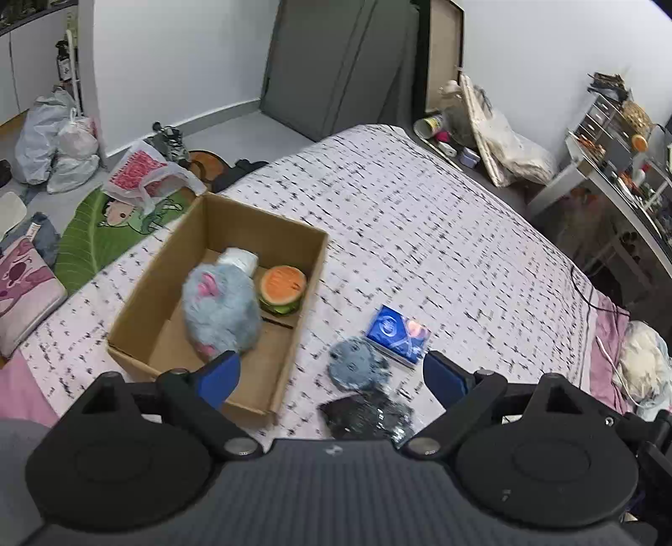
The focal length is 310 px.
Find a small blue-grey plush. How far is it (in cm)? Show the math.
Position in the image: (355, 363)
Edge pixels: (328, 365), (389, 362)
Size in the image = sqrt((389 - 328)**2 + (365 - 362)**2) = 61 px
True size ~ 6.9 cm
Depth = focal length * true size / size in the image = 310 * 6.9 / 61 = 35.1 cm
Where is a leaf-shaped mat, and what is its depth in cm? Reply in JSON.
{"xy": [97, 235], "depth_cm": 82.9}
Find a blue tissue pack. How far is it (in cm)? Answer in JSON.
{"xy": [397, 336], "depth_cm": 35.5}
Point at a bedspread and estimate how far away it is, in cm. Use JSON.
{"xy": [420, 235], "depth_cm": 50.5}
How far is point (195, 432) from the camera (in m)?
0.065
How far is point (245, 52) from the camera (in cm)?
116.8
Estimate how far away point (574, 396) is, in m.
0.068
